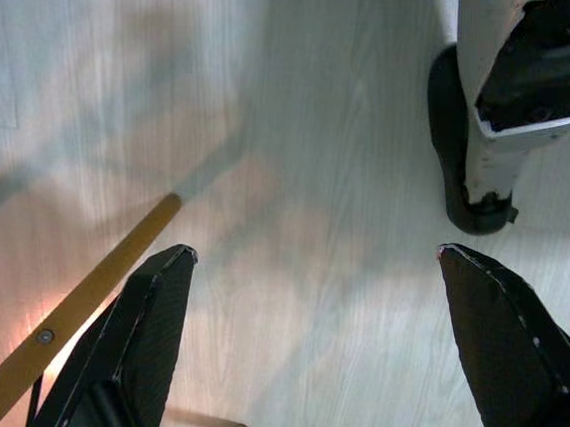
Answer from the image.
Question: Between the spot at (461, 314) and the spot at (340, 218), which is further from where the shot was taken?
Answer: Of the spot at (340, 218) and the spot at (461, 314), the more remote from the camera is the spot at (340, 218).

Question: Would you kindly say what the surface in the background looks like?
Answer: It is a pale surface with a wood-grain look, with soft shadows and patches of light across it.

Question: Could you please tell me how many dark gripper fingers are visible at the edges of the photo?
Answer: There are two dark gripper fingers.

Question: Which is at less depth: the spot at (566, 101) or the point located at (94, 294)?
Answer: Comparing the spot at (566, 101) with the point located at (94, 294), the nearer to the camera is the spot at (566, 101).

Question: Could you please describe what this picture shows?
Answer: The picture looks down past a gripper at a pale surface, with a brown bar on the left and a whitish object with black parts at the upper right.

